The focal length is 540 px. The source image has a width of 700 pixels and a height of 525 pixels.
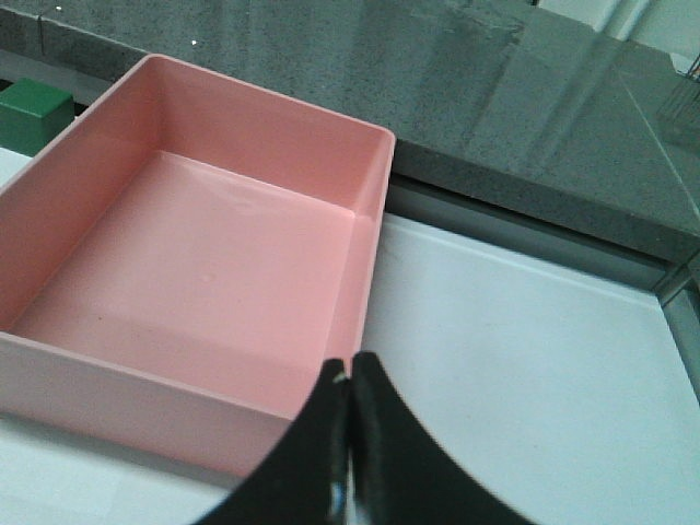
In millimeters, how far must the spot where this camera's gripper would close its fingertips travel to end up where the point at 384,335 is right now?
356

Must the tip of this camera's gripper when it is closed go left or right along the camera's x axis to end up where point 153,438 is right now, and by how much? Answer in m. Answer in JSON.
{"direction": "left", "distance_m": 0.119}

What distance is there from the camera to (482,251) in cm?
59.4

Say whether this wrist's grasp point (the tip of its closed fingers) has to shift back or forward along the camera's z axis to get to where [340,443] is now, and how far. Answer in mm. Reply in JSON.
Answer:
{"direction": "back", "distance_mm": 35}

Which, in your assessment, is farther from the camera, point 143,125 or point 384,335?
point 143,125

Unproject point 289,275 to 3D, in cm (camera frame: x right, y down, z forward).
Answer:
(-5.1, 2.3, 48.2)

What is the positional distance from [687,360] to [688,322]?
42mm

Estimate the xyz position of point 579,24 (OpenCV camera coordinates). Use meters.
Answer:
(0.431, -0.417, 1.007)

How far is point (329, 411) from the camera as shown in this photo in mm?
88

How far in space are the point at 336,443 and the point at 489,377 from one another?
0.416 metres

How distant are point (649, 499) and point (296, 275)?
33.7 centimetres

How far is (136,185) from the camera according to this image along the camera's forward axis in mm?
509

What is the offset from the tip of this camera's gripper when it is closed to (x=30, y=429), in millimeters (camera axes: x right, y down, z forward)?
(-198, 79, 219)

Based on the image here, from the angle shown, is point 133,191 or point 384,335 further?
point 133,191

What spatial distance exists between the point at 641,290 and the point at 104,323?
55.8 cm

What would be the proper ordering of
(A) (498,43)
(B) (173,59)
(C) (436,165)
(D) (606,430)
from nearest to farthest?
(D) (606,430) → (B) (173,59) → (C) (436,165) → (A) (498,43)

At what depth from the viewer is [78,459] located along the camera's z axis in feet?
1.086

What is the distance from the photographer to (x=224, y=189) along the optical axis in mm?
540

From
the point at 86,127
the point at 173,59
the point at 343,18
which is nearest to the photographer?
the point at 86,127

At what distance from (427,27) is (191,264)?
51.7 centimetres

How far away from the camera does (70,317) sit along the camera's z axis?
39.3 centimetres

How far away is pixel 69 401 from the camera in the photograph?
1.014 ft

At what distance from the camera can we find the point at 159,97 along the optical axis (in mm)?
514

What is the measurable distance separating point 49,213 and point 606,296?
1.788 ft

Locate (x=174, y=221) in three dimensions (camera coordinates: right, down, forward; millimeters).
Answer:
(-156, -26, 489)

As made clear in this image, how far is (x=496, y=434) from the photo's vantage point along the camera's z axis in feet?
1.408
